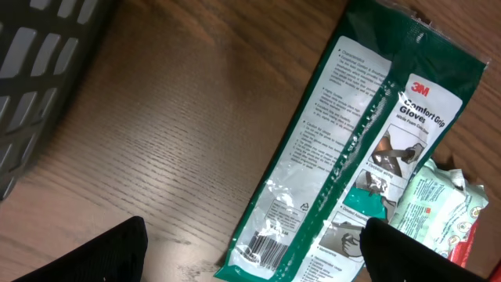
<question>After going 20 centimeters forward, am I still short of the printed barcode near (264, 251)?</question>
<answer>No</answer>
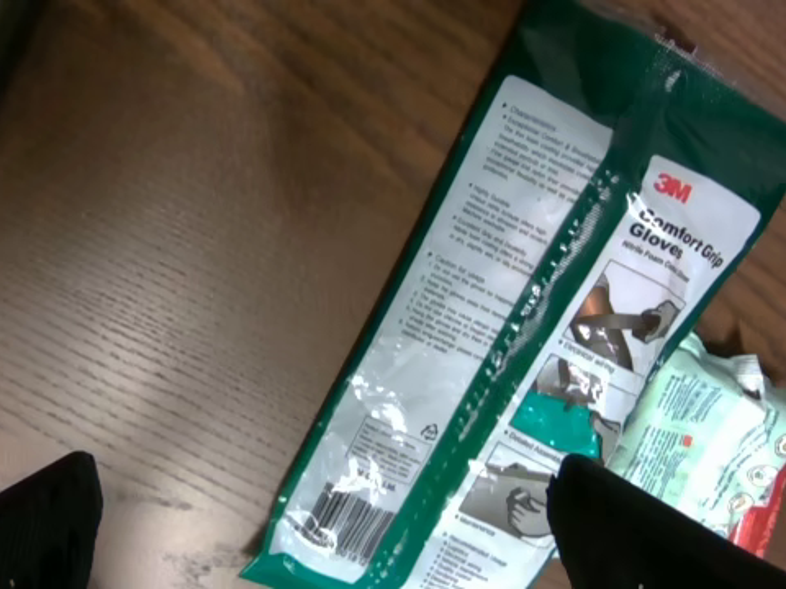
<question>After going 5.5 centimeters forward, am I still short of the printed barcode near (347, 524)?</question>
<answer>Yes</answer>
